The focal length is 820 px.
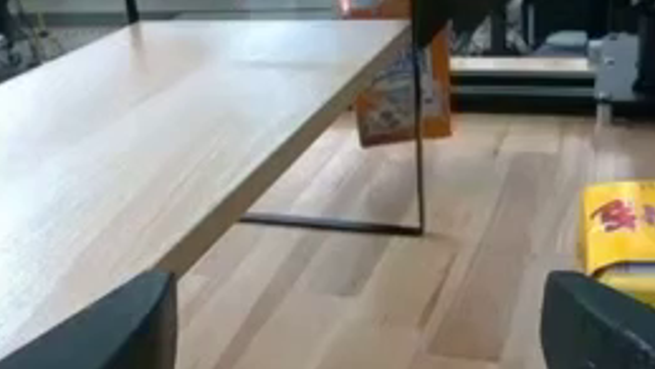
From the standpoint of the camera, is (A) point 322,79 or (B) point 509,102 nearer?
(A) point 322,79

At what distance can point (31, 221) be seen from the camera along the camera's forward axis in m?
0.28

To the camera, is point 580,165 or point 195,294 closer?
point 195,294

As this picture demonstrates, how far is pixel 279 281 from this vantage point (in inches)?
20.36

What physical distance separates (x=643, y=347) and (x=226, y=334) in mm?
401

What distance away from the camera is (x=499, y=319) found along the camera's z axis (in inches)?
18.06

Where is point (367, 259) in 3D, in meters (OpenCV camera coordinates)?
(0.026, 0.048, 0.535)

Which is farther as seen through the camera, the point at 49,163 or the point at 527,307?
the point at 527,307

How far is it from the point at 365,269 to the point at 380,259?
1.7cm

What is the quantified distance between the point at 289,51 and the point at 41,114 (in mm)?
140

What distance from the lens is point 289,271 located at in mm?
530

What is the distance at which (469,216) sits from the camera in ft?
1.89

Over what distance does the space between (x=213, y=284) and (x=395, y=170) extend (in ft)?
0.67

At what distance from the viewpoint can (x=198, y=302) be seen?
1.649 feet

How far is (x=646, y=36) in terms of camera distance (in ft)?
2.33

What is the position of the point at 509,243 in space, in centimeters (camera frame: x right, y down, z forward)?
(11.8, 3.8, 53.7)

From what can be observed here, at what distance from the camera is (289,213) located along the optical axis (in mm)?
605
